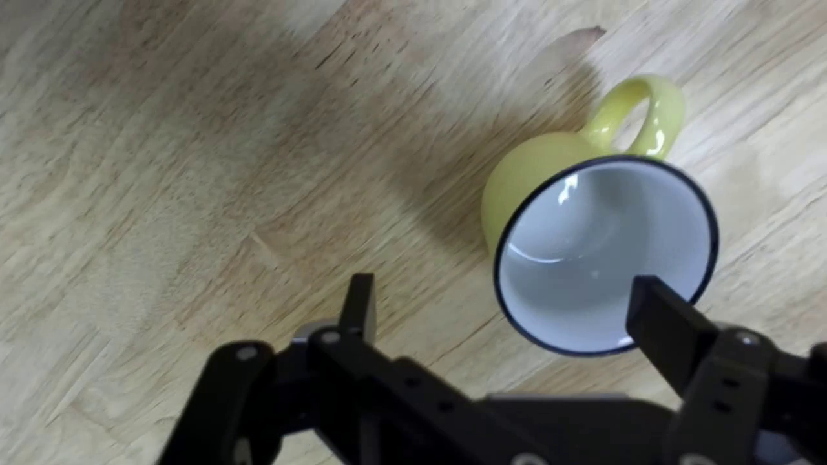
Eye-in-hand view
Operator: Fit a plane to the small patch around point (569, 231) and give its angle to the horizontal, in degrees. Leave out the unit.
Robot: 9
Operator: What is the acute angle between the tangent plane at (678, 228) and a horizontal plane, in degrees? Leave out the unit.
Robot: 84
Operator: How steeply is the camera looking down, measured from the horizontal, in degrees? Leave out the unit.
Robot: 68
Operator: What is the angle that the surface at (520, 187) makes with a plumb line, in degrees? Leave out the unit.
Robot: 3
